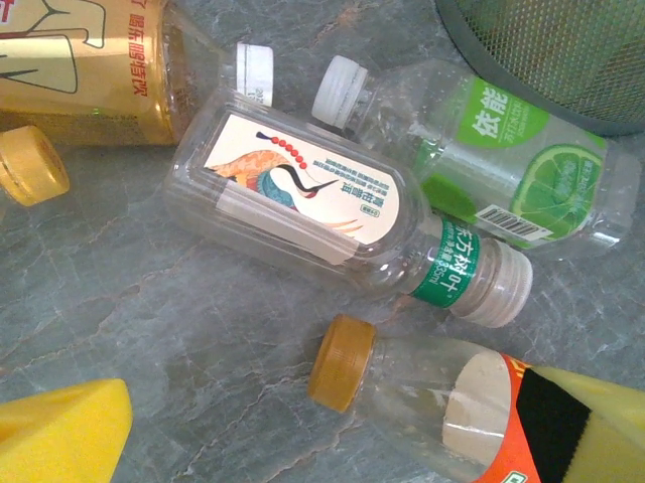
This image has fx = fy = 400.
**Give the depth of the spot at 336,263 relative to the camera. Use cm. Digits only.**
16.0

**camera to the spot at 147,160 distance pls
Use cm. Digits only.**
20.7

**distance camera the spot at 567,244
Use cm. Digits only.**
19.5

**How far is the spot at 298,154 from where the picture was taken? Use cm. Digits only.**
15.8

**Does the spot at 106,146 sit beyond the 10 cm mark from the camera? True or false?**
true

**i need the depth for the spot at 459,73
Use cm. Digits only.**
18.7

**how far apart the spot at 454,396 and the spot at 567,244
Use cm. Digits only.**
10.0

